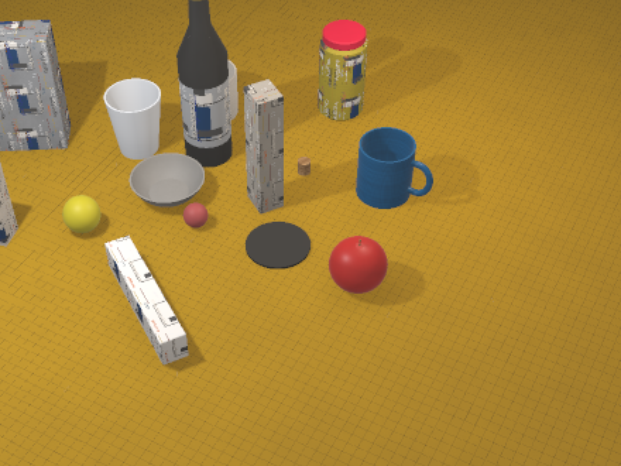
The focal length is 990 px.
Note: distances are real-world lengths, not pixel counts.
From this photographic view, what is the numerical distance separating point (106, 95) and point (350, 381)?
61.5 cm

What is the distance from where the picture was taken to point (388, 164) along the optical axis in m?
1.455

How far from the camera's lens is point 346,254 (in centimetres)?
134.5

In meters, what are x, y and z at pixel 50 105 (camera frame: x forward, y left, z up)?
(1.547, 0.411, 0.202)

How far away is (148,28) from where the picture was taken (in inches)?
73.52

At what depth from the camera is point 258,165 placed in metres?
1.438

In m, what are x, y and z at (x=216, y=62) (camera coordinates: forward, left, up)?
(1.456, 0.138, 0.249)

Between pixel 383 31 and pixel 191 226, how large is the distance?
2.035 ft

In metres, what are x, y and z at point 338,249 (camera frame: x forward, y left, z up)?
(1.359, -0.037, -0.022)

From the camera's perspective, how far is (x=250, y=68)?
177.7 cm

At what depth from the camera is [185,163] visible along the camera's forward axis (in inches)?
60.98

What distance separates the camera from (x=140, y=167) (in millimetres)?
1533

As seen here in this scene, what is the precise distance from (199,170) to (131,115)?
0.438 ft

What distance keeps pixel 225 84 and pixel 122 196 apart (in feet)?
0.776

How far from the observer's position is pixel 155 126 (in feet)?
5.129

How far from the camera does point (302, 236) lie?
1.464m
